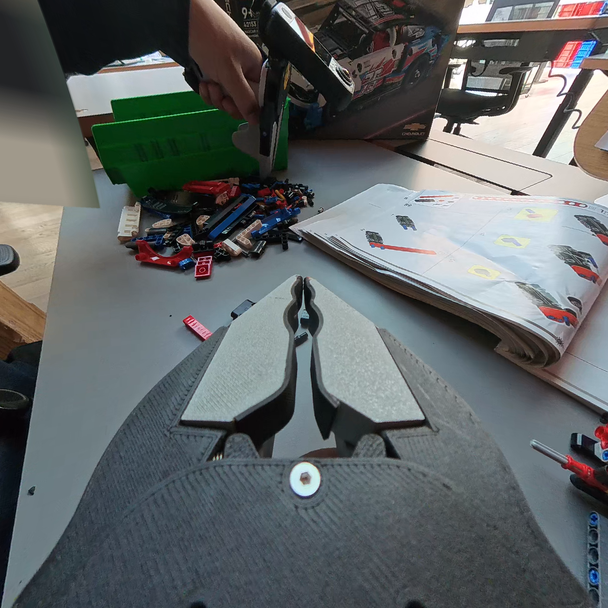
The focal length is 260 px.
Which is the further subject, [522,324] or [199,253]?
[199,253]

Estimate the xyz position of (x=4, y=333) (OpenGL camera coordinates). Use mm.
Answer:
(-804, -80, -685)

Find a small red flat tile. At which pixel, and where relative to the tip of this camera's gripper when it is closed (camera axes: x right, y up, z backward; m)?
(197, 327), offset (-0.092, -0.035, -0.069)

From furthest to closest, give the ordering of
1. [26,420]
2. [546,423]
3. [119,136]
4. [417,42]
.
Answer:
[417,42]
[119,136]
[26,420]
[546,423]

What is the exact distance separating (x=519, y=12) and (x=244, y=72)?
271.8cm

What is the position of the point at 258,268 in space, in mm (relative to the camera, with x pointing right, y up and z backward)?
(-51, 39, -283)

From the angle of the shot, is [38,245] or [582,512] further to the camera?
[38,245]

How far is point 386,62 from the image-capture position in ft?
1.568

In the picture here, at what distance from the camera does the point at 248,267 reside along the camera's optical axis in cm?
28.5

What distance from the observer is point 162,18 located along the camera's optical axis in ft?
0.818

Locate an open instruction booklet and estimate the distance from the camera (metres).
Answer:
(460,263), 0.234 metres

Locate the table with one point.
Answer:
[98,329]

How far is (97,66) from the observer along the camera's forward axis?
0.275 m

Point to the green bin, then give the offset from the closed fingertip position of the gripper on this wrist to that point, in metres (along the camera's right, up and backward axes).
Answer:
[164,144], offset (-0.205, 0.221, -0.223)

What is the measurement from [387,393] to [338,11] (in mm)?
647

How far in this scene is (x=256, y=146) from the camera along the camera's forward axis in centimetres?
36.1

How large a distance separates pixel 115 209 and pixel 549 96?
5.337 m

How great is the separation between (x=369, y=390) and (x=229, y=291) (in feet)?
0.700

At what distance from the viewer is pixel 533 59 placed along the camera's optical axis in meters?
1.227

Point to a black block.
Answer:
(242, 307)

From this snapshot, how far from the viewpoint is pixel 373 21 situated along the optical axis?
443 mm

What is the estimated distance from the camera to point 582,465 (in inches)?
5.17
